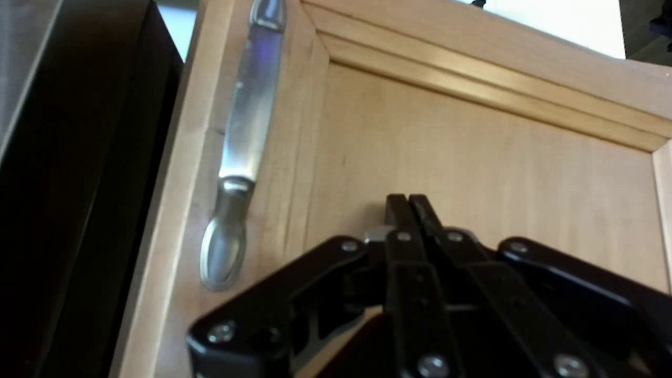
[request] What's the camera depth reading for point (522,213), in cm?
[reply] 22.0
[request] Tell me how far it is between the light wood cabinet door at (499,157) and point (232,235). (in cm)
[reply] 16.2
[request] Depth to the light wood cabinet door at (499,157), please. (in cm)
[reply] 22.5
[request] Depth ordering question: point (508,75) in front of point (41,80) relative to the camera? True or false?
[reply] false
[request] How far off is point (294,283) from whoever took this picture, in cm?
[reply] 10.3
[request] What distance is point (581,241) from the camera at, in cm?
[reply] 22.9
[request] Q: distance between point (41,80) and point (294,283), in cm?
[reply] 12.5
[request] Need depth of point (119,175) from the camera. (in cm)
[reply] 18.7
